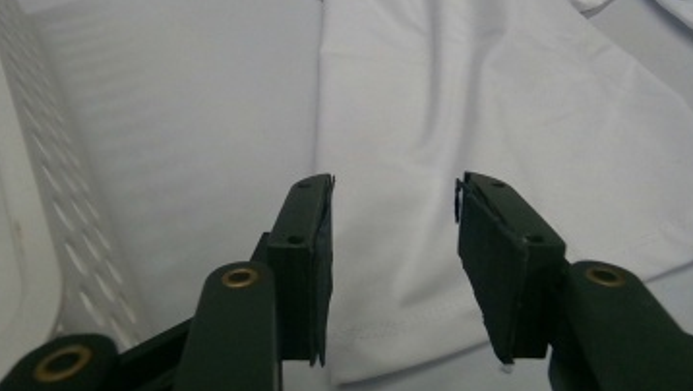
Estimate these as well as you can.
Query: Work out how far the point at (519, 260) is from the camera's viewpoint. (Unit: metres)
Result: It's about 0.072m away.
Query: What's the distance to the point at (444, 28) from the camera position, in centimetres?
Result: 24.4cm from the camera.
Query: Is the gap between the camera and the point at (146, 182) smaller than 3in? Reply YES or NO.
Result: NO
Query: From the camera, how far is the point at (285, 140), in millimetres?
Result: Roughly 199mm from the viewpoint.
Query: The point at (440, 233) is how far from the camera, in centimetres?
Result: Maybe 16.7cm.
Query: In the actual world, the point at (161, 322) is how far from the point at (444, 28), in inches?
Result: About 8.3in apart.
